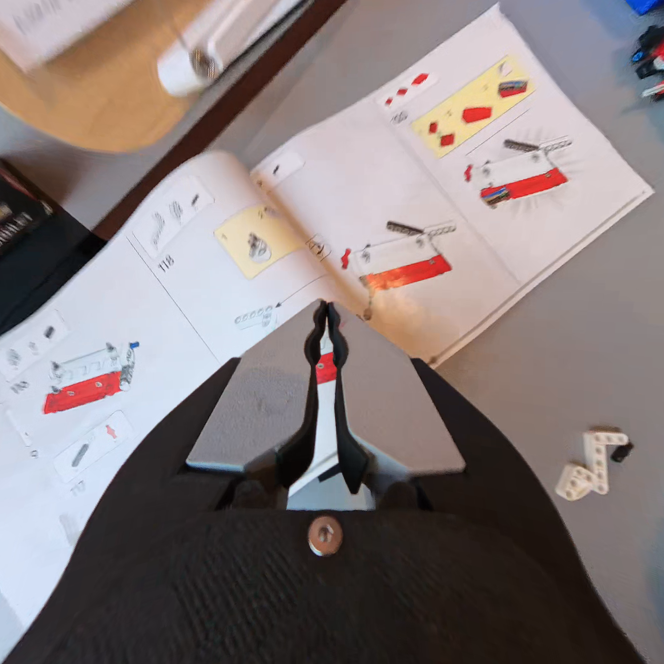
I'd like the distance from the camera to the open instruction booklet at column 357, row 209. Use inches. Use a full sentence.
From where the picture was taken, the open instruction booklet at column 357, row 209 is about 8.3 inches away.
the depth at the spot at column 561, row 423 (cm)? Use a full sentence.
Relative to the camera, the spot at column 561, row 423 sits at a depth of 20.8 centimeters.
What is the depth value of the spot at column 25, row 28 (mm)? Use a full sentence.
The distance from the camera to the spot at column 25, row 28 is 111 millimeters.
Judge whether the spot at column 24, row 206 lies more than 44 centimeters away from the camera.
no
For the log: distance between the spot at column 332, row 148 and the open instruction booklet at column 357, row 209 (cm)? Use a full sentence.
The Euclidean distance from the spot at column 332, row 148 to the open instruction booklet at column 357, row 209 measures 5.0 centimeters.
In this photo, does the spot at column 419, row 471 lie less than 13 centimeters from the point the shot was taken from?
yes
